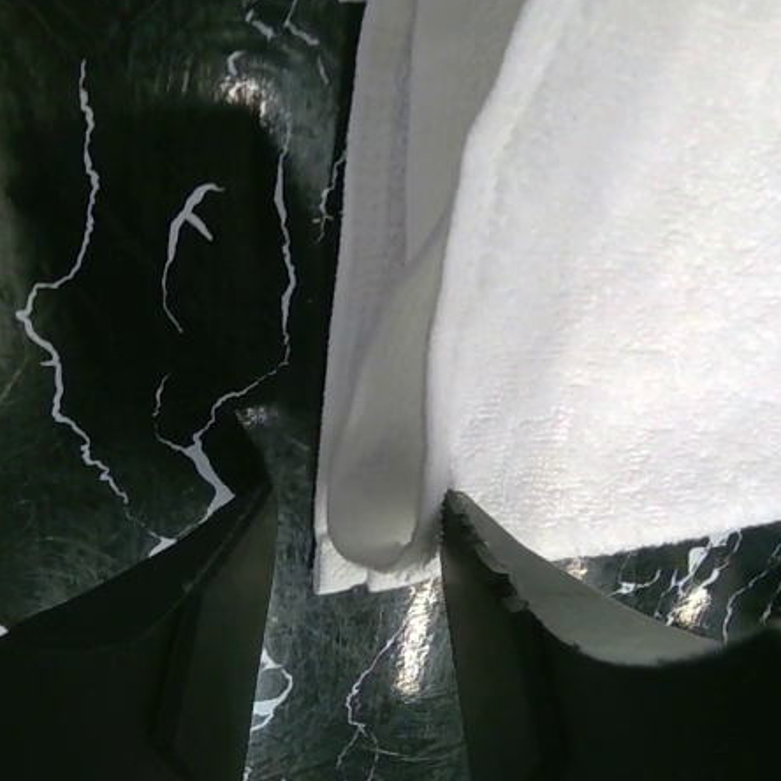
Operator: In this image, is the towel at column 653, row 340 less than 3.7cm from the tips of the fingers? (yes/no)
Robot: no
